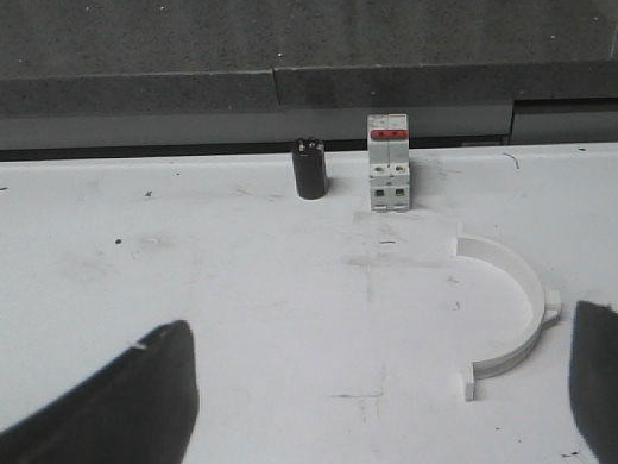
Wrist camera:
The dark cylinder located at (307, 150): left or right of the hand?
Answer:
left
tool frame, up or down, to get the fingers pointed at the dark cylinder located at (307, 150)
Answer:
down
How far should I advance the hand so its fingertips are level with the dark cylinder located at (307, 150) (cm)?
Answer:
39.6
